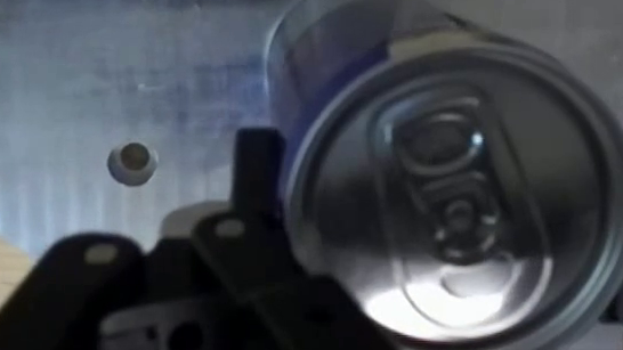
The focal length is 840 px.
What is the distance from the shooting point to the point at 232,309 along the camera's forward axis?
0.108 metres

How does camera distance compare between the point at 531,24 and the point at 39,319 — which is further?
the point at 531,24

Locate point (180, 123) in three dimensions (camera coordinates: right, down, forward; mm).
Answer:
(-38, -15, 243)

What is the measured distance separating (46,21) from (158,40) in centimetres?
3.2

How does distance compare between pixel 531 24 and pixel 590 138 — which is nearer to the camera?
pixel 590 138

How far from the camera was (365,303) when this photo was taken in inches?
5.11

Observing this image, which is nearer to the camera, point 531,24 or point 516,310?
point 516,310

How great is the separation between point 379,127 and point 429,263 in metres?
0.022

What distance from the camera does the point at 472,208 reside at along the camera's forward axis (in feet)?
0.425

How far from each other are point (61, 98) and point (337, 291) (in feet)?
0.514

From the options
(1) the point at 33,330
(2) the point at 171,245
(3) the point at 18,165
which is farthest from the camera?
(3) the point at 18,165

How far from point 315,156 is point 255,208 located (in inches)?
0.60

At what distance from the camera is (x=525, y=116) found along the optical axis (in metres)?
0.129

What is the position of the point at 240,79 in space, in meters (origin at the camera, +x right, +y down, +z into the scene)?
(-0.021, -0.028, 0.243)

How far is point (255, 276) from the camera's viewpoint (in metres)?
0.113

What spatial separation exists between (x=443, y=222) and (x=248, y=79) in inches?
4.91

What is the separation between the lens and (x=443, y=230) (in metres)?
0.130

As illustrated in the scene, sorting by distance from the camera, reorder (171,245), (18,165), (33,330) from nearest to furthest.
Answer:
(33,330), (171,245), (18,165)

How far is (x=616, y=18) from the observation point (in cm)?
25.7

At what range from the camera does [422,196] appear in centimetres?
12.8

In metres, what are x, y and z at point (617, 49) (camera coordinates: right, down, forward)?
(0.092, -0.038, 0.258)

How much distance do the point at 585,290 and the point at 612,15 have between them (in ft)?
0.475

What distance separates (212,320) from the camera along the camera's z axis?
118 millimetres
